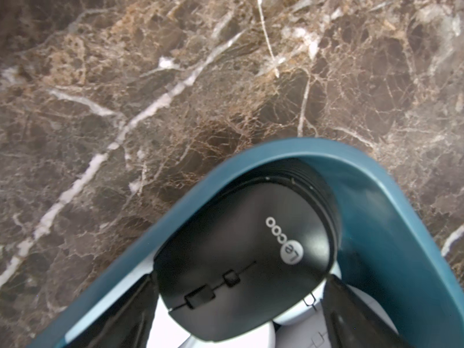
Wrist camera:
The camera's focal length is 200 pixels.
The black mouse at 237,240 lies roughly 0.029m from the fingertips.
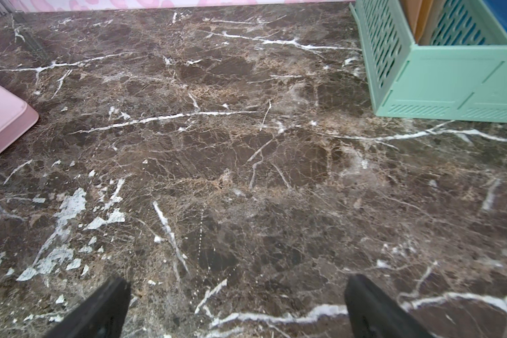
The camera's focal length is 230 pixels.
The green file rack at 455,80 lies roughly 0.299m from the fingertips.
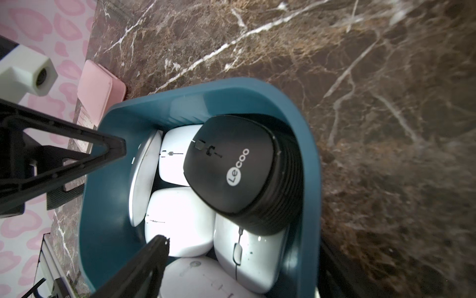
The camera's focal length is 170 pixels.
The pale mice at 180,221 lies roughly 0.073m from the fingertips.
